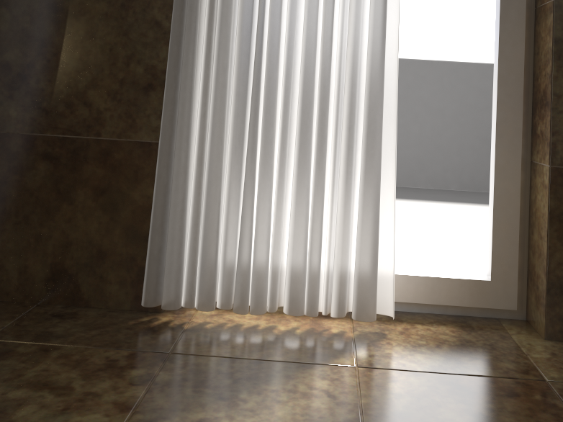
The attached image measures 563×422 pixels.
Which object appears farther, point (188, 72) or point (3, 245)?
point (3, 245)

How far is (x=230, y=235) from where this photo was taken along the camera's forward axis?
52.6 inches

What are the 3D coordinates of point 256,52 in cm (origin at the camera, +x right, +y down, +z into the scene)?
(-5, -32, 127)

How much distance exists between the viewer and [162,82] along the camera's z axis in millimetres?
1344

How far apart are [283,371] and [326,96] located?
1.69ft

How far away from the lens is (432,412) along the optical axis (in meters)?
1.05

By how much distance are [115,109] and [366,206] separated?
0.58m

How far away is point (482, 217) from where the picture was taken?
9.77 feet

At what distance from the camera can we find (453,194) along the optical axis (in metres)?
3.68

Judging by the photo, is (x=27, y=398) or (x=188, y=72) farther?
(x=188, y=72)

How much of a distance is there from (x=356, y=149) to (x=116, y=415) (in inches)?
25.7

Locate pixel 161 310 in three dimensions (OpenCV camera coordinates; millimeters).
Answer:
(-251, 201, 1423)

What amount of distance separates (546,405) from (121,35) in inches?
41.8

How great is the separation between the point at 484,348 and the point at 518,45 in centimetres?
65

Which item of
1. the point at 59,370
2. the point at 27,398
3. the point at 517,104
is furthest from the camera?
the point at 517,104

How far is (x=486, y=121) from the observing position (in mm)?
3805

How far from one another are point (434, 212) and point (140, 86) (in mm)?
1992

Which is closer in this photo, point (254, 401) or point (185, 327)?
point (254, 401)

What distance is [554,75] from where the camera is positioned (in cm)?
128

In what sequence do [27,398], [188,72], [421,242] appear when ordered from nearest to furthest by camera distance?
1. [27,398]
2. [188,72]
3. [421,242]

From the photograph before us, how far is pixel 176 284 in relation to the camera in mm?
1342

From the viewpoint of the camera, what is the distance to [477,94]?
12.4ft

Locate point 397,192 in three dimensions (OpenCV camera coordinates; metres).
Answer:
(0.66, -0.10, 3.64)
